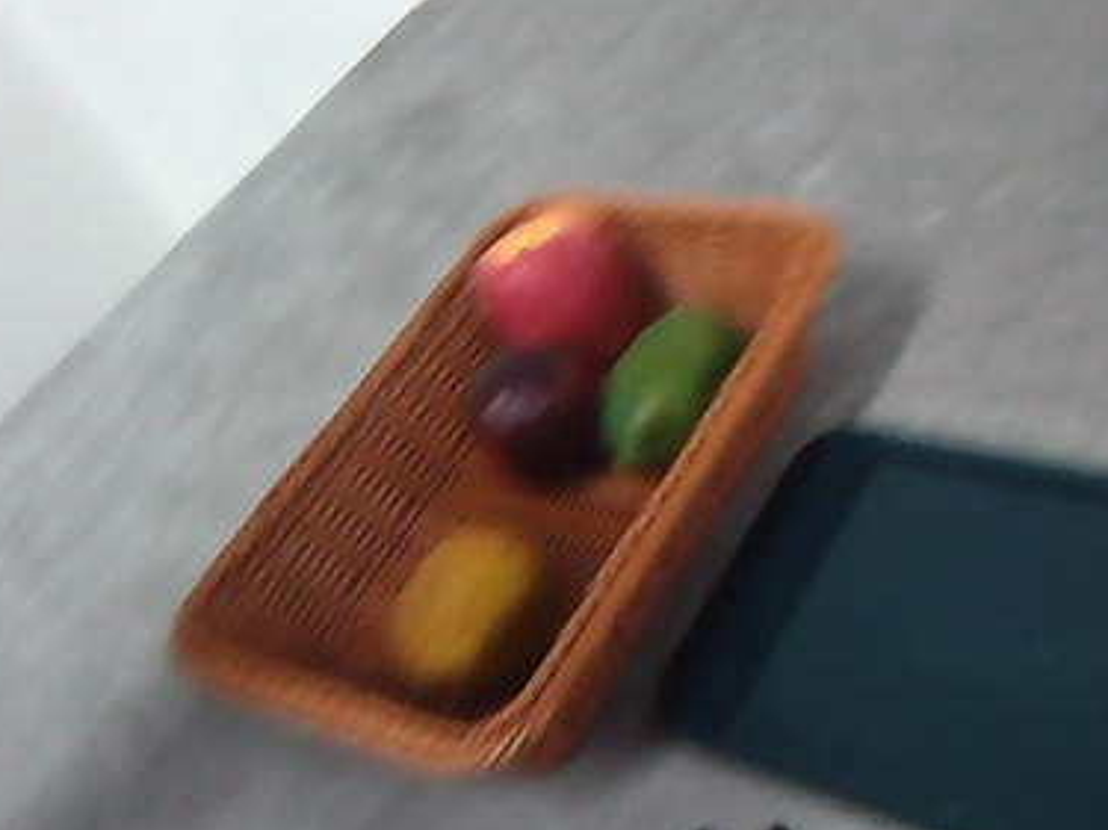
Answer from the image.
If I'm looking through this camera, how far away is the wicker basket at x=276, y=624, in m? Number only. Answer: 0.560
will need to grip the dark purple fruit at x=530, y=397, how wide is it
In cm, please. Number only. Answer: 5.2
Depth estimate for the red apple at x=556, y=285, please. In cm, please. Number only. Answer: 57.5
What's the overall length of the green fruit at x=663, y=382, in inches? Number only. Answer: 2.8
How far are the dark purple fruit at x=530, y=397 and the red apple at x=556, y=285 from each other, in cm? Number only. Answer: 5.8
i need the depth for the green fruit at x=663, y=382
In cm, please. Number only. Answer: 53.5
